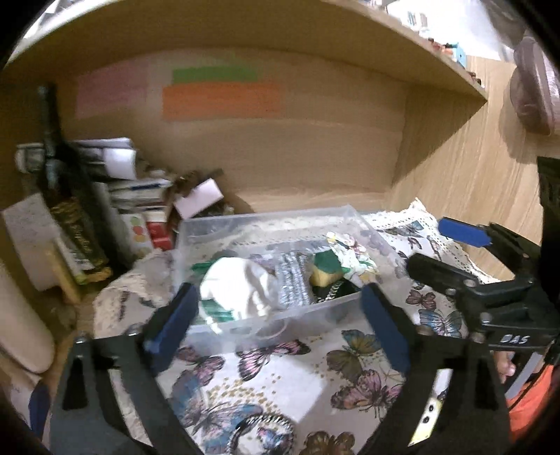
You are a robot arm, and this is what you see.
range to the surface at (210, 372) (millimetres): 170
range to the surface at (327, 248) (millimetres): 357
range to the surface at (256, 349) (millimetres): 204
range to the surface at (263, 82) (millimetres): 304
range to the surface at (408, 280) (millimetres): 305
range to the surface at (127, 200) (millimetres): 223
